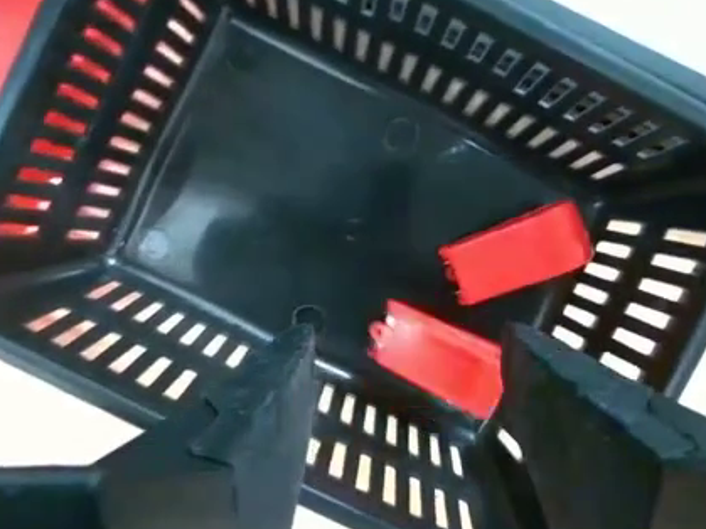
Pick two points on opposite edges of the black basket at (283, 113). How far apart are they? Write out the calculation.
Actual size ≈ 15.4 cm
Opposite edges: (21, 58), (688, 375)
Size in pixels = √((688 − 21)² + (375 − 58)²) = 738 px
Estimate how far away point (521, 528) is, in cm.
13.2
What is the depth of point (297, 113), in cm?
16.2
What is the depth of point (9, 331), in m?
0.116
